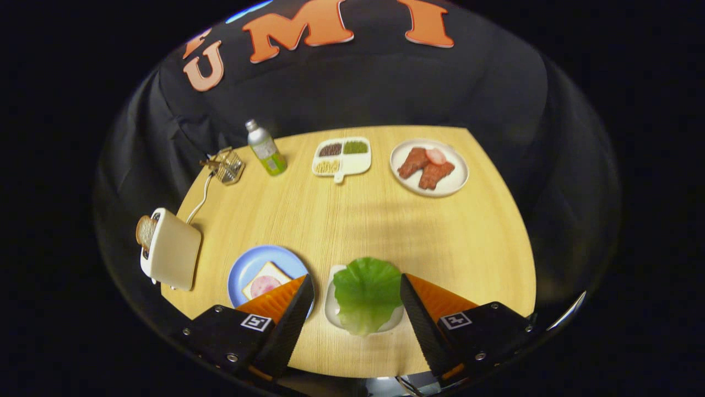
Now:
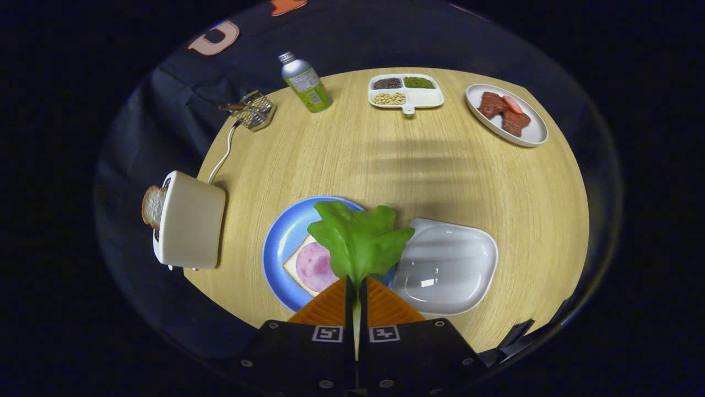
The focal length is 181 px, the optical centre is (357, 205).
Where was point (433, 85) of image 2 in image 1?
[366, 148]
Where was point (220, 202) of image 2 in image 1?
[196, 240]
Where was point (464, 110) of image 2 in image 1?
[387, 171]
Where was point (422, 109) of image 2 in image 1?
[351, 175]
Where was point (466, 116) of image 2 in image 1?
[387, 177]
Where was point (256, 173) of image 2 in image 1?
[226, 222]
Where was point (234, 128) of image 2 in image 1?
[210, 177]
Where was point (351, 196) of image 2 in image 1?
[291, 247]
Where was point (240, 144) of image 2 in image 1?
[214, 194]
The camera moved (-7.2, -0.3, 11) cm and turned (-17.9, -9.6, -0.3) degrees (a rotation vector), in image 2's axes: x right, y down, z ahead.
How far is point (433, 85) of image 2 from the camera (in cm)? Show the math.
In image 1: (366, 148)
Lens distortion: too large to triangulate
Depth ≈ 31.3 cm
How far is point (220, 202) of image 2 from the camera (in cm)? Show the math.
In image 1: (196, 240)
Lens distortion: too large to triangulate
Depth ≈ 35.3 cm
